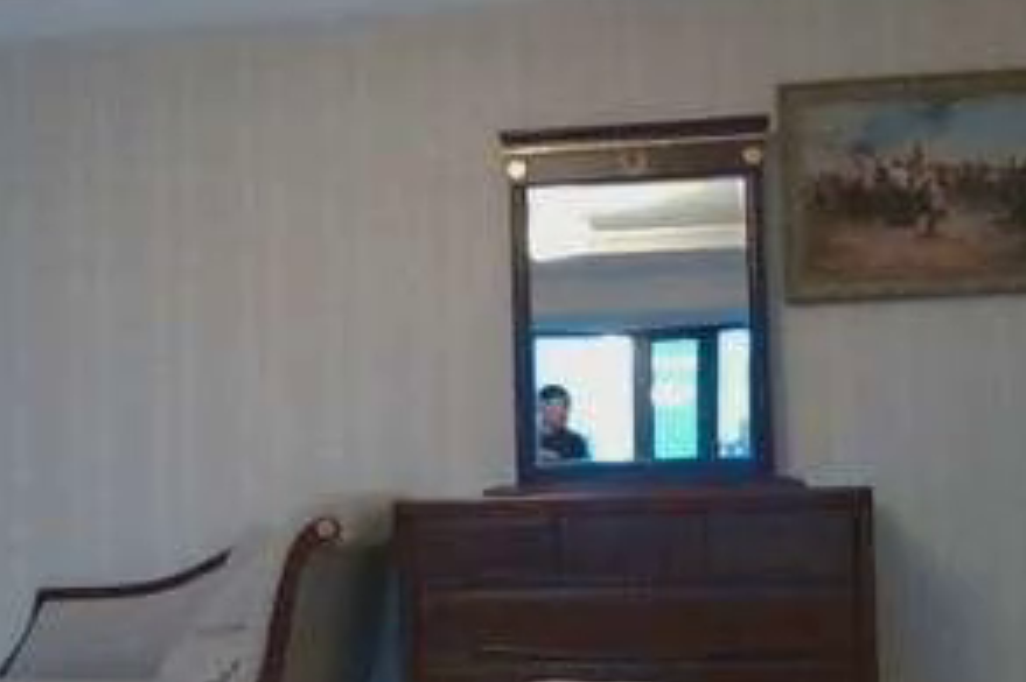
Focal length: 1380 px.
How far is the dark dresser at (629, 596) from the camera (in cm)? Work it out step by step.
Physical size ≈ 111.3 cm
Endpoints: (406, 609), (874, 583)
Size in pixels = sqrt((874 - 406)^2 + (609 - 583)^2) = 469 px
Distance from the camera = focal length * physical size / size in pixels = 1380 * 111.3 / 469 = 327.5 cm
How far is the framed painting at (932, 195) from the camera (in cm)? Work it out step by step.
Physical size ≈ 58.6 cm
Endpoints: (927, 80), (937, 296)
Size in pixels = sqrt((937 - 927)^2 + (296 - 80)^2) = 216 px
Distance from the camera = focal length * physical size / size in pixels = 1380 * 58.6 / 216 = 374.4 cm
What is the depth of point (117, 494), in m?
3.919
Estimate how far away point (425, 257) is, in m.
3.848
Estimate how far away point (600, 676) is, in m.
3.261
